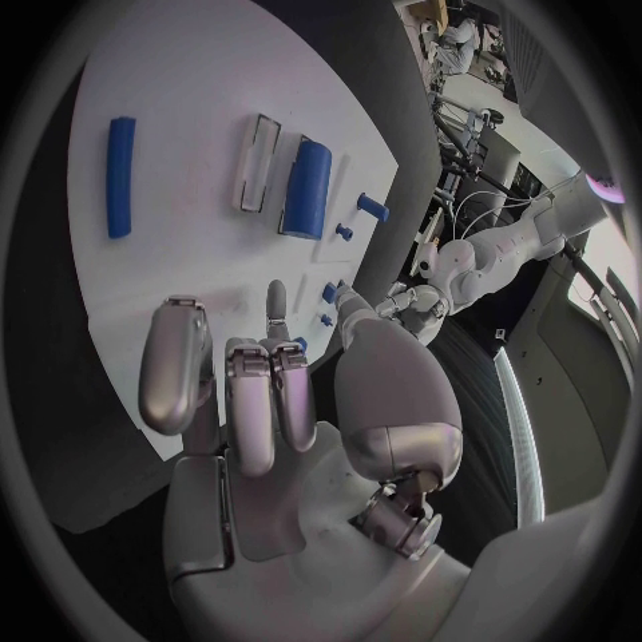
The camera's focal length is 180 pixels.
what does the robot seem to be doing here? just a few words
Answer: handling blue pieces on a table
Give me the range from the camera to the surface at column 407, row 175. [meters]
Answer: approx. 0.309 m
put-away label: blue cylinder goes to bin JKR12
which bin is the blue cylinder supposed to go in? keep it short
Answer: bin JKR12
I want to know how far the cylinder at column 309, row 187 is from the camera. [meters]
Answer: approx. 0.119 m
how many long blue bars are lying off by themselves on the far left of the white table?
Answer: there is one long blue bar on the far left.
Let me check the distance from the surface at column 250, row 250 to the surface at column 312, row 314. [meters]
Answer: approx. 0.156 m
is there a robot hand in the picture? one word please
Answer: yes
